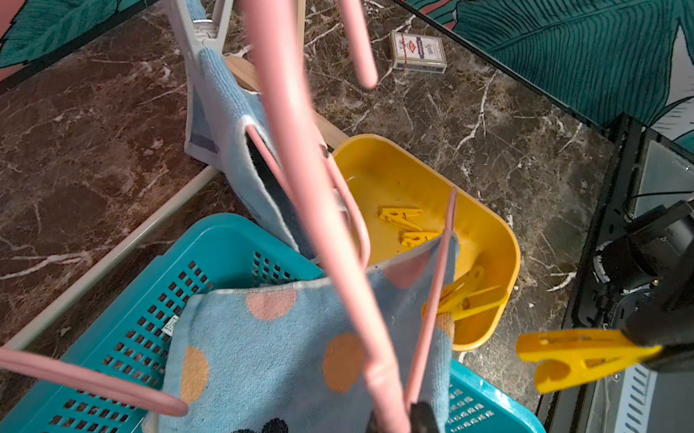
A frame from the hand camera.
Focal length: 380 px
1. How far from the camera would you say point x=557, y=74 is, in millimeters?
About 652 millimeters from the camera.
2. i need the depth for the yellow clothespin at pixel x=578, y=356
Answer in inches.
I'd estimate 5.5 inches.
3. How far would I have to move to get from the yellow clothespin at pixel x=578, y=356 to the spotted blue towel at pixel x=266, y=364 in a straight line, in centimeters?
Just about 24.5 centimeters.
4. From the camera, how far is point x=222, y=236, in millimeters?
Its depth is about 348 millimeters.
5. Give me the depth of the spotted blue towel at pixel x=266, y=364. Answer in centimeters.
Roughly 32.0 centimeters.
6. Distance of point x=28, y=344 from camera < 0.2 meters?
No
